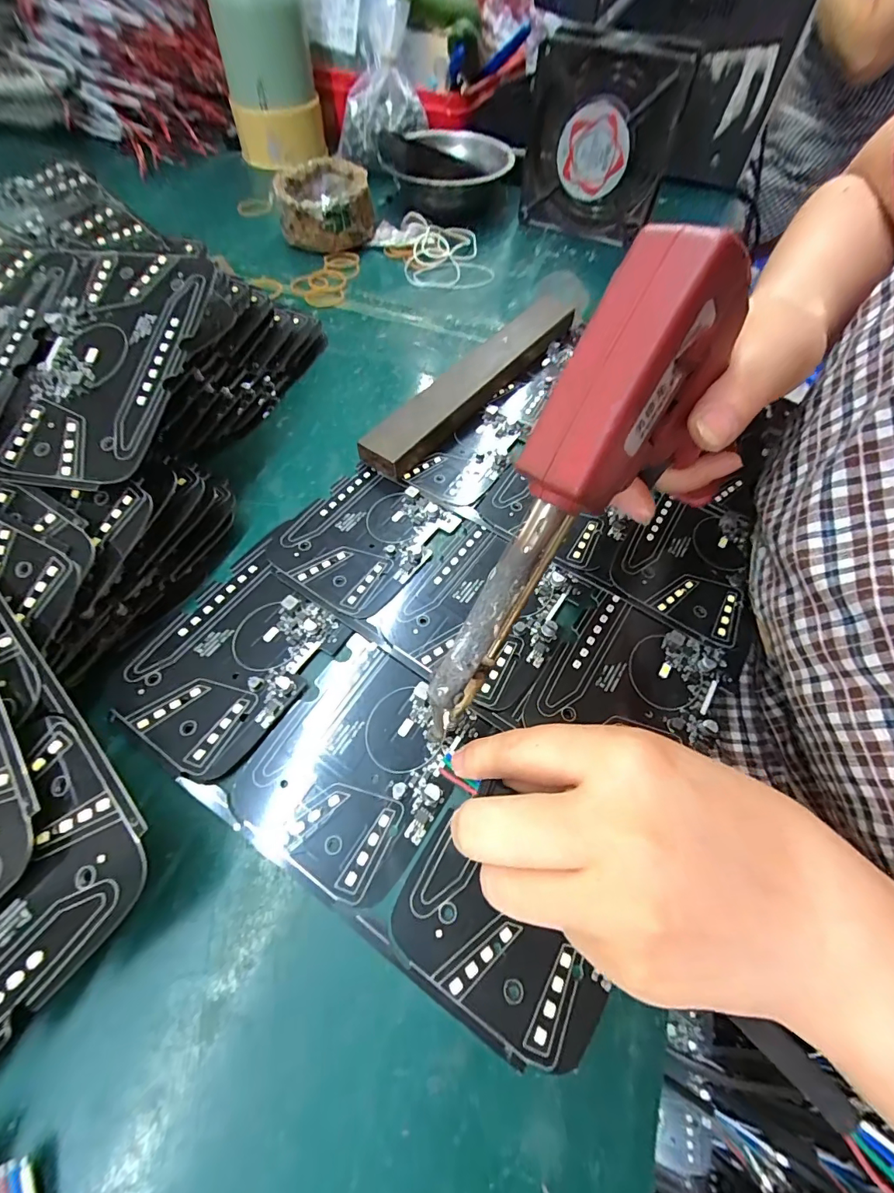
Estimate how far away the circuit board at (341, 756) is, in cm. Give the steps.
Edge pixels: (414, 673), (264, 849)
Actual span ≈ 9.8 cm
Apparent span = √((414 - 264)² + (849 - 673)²) = 231 px
Focal length ≈ 460 px
Depth = focal length × actual span / apparent span = 460 × 9.8 / 231 = 19.5 cm
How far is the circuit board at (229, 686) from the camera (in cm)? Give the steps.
Edge pixels: (294, 588), (153, 750)
Actual span ≈ 10.1 cm
Apparent span = √((294 - 153)² + (750 - 588)²) = 215 px
Depth = focal length × actual span / apparent span = 460 × 10.1 / 215 = 21.6 cm
